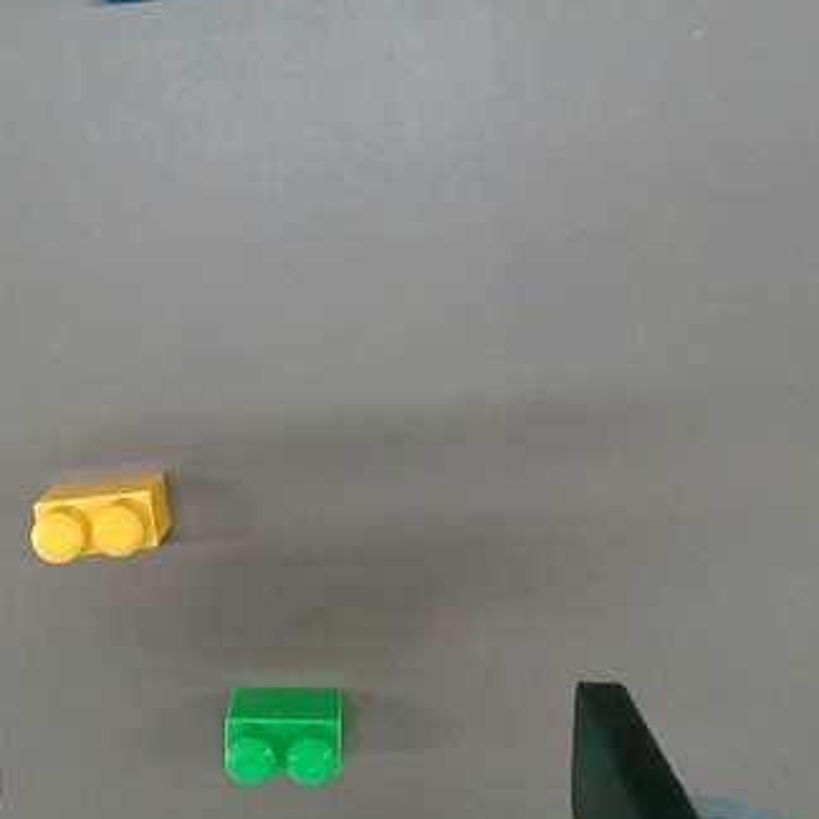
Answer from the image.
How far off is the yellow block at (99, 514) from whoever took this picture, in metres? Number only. 0.499
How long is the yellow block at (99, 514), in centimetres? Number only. 6.9
